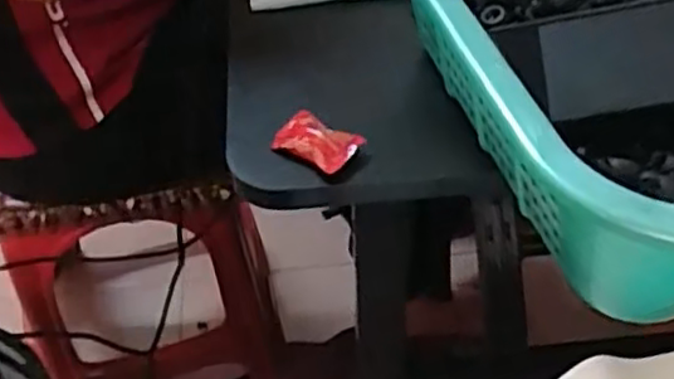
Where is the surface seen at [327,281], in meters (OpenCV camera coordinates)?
(-0.017, 0.154, 1.368)

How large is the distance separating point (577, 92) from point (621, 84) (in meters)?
0.023

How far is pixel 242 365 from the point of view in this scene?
1117 millimetres

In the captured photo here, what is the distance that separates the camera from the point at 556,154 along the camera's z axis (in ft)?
0.902

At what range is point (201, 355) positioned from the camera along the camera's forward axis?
3.600 ft

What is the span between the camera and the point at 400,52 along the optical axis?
50.4 centimetres

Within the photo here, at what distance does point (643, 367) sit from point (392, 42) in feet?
0.780

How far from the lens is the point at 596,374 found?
41.3cm

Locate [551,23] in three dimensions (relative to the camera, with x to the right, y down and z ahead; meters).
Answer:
(0.113, -0.088, 0.420)

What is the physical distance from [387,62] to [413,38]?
0.029 metres

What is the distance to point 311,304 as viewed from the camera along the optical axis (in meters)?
1.385

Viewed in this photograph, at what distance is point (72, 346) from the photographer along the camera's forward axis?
3.403 ft

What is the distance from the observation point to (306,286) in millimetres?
1380

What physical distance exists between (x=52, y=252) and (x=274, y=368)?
394 millimetres

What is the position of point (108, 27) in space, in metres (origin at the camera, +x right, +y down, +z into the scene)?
(-0.215, -0.153, 0.738)

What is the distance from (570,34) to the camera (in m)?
0.412
